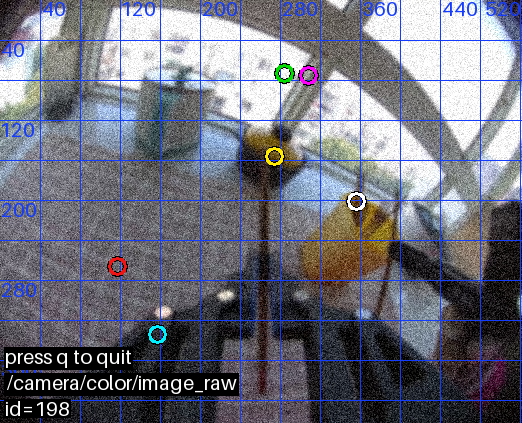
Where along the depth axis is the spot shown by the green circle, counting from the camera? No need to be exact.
Close to 465 mm.

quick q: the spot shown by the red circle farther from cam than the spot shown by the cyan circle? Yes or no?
Yes.

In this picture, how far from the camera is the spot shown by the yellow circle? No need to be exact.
Its depth is about 398 mm.

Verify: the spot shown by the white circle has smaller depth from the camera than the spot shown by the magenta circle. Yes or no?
Yes.

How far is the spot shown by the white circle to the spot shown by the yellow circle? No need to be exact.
My estimate is 183 mm.

